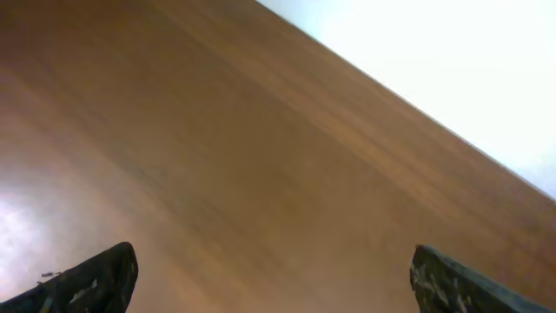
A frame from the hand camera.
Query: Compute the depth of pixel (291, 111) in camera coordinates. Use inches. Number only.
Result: 20.7
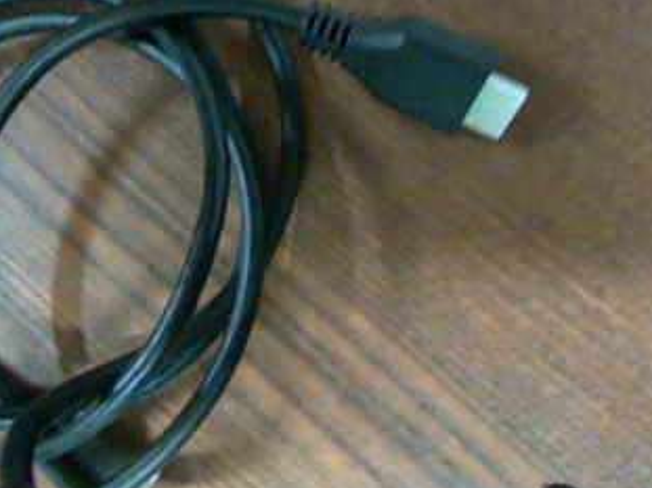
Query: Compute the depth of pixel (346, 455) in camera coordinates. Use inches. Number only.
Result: 6.6
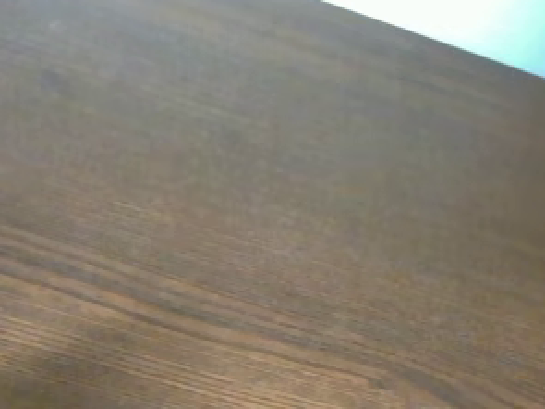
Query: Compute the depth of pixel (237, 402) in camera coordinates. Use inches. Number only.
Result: 10.0
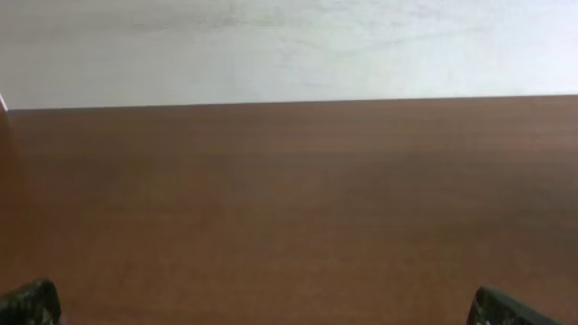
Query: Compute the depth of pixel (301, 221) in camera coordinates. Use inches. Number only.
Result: 15.8
